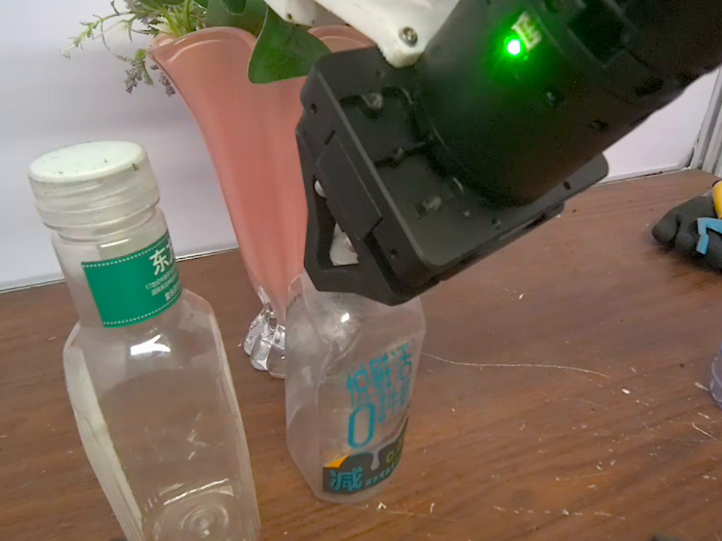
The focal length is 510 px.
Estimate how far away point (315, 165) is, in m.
0.158
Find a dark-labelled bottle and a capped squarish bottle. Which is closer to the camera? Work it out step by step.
Dark-labelled bottle: pixel (357, 400), depth ≈ 26.7 cm
Capped squarish bottle: pixel (166, 400), depth ≈ 21.1 cm
Comparison: 21.1 < 26.7
Closer to the camera: capped squarish bottle
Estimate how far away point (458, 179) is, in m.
0.142
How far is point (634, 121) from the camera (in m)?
0.115
